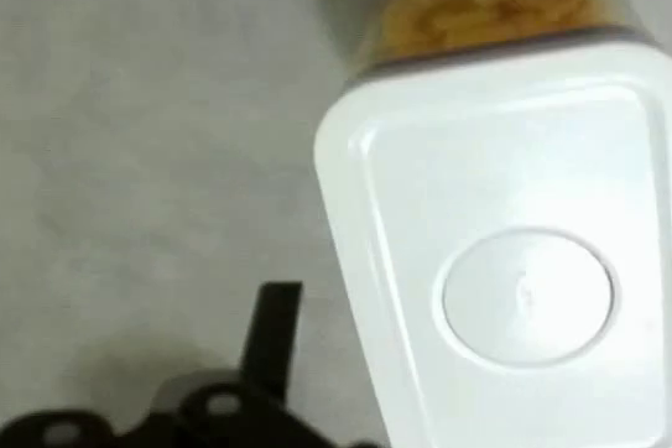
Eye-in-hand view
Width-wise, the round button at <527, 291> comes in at five centimetres.
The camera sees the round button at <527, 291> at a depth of twenty-seven centimetres.
